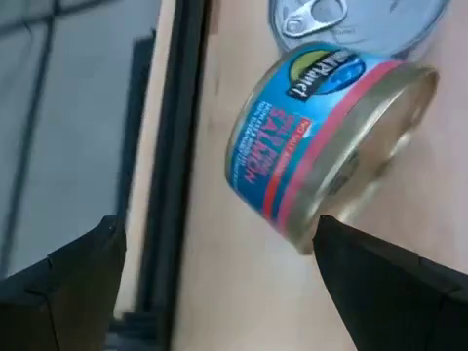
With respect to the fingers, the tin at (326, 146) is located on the right.
